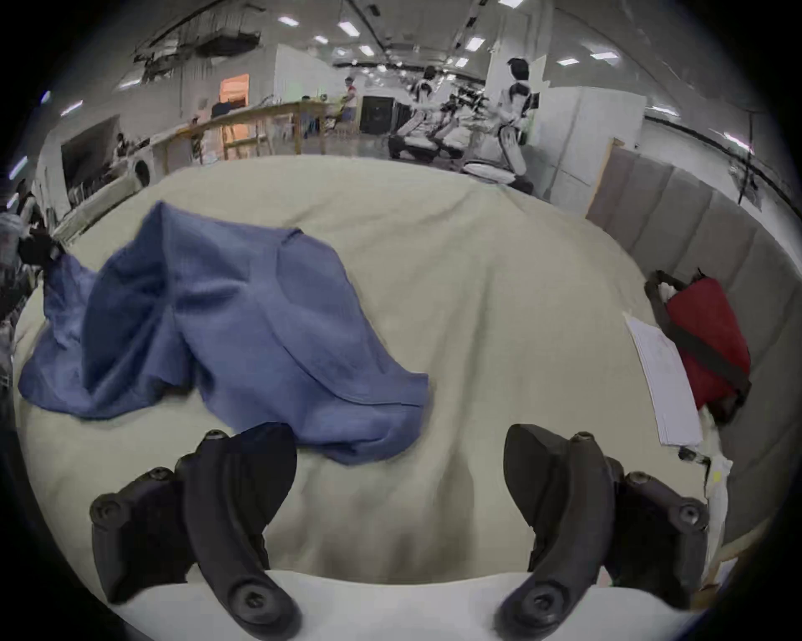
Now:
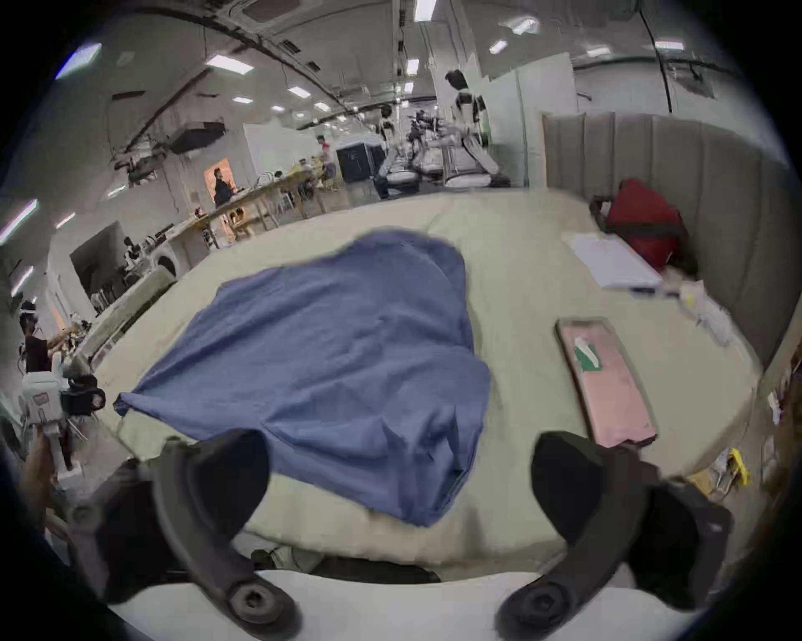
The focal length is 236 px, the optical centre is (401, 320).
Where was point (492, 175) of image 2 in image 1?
[517, 176]
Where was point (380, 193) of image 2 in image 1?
[391, 151]
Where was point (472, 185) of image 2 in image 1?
[495, 179]
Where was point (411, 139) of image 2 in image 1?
[444, 110]
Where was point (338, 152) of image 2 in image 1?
[365, 99]
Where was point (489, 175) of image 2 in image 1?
[514, 175]
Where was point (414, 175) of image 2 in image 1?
[432, 146]
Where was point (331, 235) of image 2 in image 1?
[294, 185]
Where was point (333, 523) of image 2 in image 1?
out of view
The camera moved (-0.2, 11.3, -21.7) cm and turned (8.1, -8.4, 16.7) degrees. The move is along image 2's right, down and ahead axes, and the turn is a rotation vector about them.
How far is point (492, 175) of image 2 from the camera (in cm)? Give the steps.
Same point in image 1: (517, 176)
Lens distortion: too large to triangulate
Depth by eye ~ 199.7 cm
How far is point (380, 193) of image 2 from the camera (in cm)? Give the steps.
Same point in image 1: (391, 151)
Lens distortion: too large to triangulate
Depth by eye ~ 338.7 cm
